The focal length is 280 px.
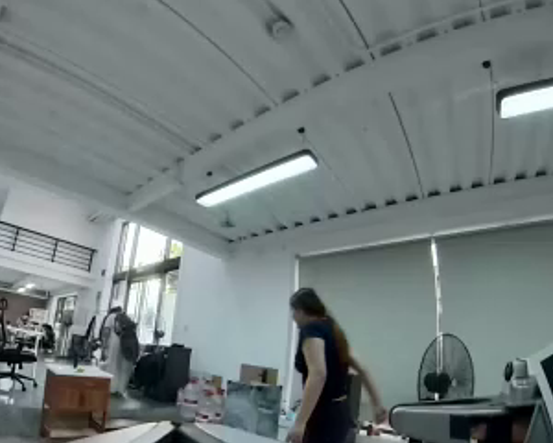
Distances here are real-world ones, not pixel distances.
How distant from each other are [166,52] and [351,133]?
158.6 centimetres

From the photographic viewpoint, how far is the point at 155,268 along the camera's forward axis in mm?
5796

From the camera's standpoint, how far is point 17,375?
2.144 m

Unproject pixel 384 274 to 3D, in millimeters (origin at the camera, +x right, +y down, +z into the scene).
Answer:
(1380, 615, 3621)

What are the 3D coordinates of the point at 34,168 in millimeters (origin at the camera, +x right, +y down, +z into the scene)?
(-2422, -704, 2222)

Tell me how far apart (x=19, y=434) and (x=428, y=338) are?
15.038 feet

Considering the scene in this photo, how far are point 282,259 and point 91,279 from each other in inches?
184.45

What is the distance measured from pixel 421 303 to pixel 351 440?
1.736 meters

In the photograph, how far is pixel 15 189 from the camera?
4.482 metres

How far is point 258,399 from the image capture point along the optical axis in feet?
9.456

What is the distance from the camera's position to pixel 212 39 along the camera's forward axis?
5.438 feet

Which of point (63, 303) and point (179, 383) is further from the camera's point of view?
point (63, 303)

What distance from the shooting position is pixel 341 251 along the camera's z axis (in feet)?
13.095

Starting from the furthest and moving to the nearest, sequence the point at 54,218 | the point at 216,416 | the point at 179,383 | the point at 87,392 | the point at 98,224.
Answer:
1. the point at 98,224
2. the point at 54,218
3. the point at 179,383
4. the point at 216,416
5. the point at 87,392

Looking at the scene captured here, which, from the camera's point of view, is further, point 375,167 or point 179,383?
point 179,383

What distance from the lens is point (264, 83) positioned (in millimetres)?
2024

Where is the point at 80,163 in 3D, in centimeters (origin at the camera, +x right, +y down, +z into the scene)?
(-203.6, -74.0, 254.9)

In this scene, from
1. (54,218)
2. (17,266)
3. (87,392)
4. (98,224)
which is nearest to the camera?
(87,392)

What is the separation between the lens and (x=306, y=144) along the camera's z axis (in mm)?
2622

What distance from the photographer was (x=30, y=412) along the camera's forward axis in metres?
1.560

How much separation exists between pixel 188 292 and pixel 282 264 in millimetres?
1974

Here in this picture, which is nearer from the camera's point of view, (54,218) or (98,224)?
(54,218)

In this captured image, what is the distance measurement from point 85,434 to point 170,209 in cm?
299.3
